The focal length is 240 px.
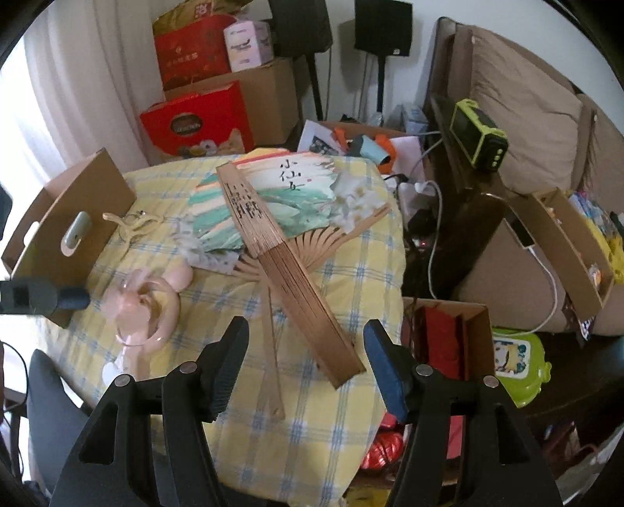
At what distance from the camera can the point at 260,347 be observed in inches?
7.16

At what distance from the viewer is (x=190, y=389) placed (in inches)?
2.43

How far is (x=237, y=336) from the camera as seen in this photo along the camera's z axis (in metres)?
0.097

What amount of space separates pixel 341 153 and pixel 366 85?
44.9 centimetres

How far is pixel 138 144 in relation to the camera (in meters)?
0.496

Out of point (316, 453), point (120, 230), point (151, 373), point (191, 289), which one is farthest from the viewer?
point (120, 230)

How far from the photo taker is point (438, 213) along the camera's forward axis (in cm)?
42.4

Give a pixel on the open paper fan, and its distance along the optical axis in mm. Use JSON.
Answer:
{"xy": [296, 191], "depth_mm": 272}

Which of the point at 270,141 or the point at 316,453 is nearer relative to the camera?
the point at 316,453

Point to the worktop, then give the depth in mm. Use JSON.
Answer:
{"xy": [351, 410], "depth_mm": 148}

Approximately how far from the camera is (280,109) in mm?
602

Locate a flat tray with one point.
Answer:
[566,242]

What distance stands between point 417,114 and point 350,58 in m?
0.354

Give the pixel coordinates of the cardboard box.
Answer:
(66,218)

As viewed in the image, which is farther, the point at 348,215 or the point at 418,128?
the point at 418,128

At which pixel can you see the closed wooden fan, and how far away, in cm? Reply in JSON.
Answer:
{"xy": [289, 265], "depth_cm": 19.0}

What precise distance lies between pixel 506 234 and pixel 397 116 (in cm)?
69.9

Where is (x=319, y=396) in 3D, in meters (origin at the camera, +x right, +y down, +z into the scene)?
(0.009, 0.102, 0.156)

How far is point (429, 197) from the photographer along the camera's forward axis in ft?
1.569

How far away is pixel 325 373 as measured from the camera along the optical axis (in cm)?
13.8

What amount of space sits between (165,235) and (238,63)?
588 millimetres

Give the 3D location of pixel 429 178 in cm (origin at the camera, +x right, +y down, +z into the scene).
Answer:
(33.1, -21.8, 56.6)
